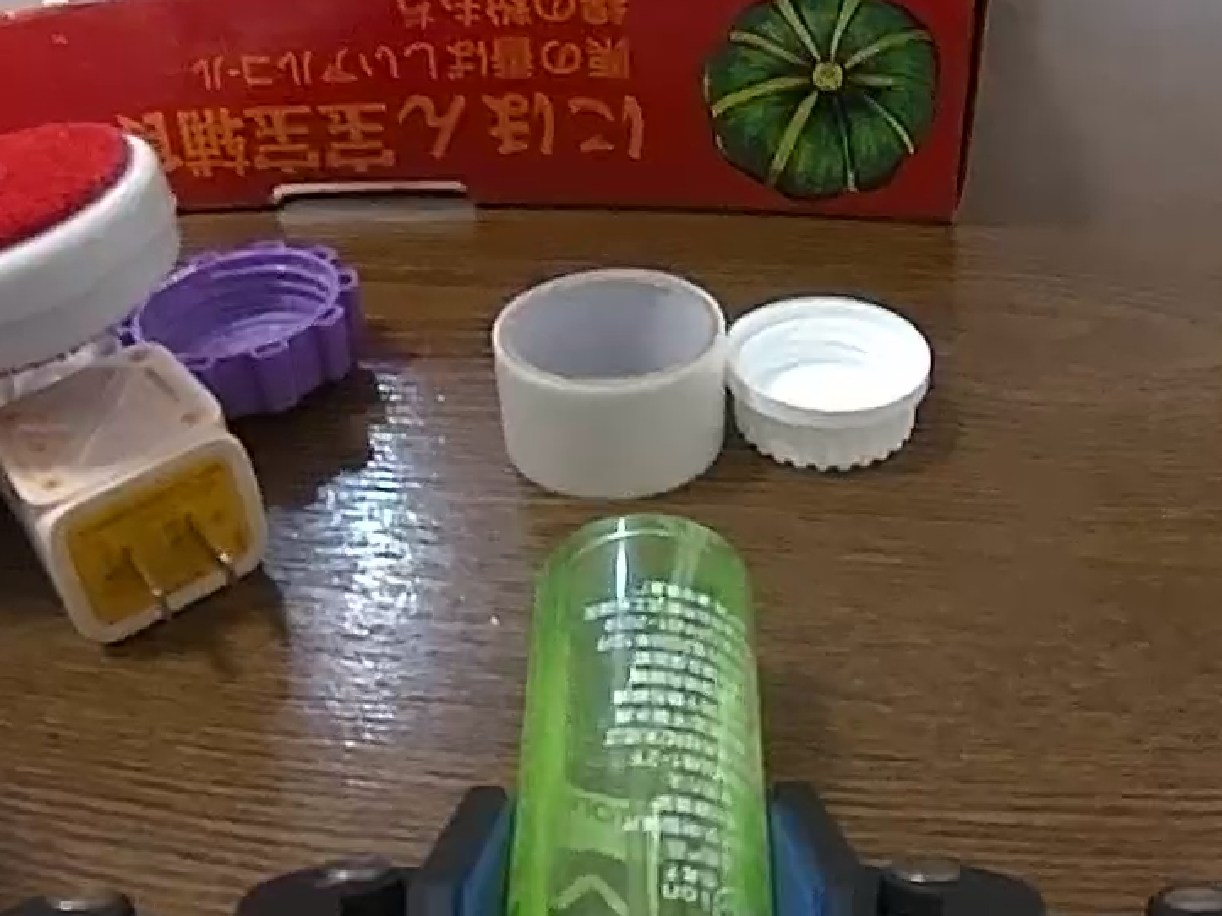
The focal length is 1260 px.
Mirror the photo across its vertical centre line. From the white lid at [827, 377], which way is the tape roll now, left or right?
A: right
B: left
A
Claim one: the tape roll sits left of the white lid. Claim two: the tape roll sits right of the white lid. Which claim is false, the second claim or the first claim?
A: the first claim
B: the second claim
B
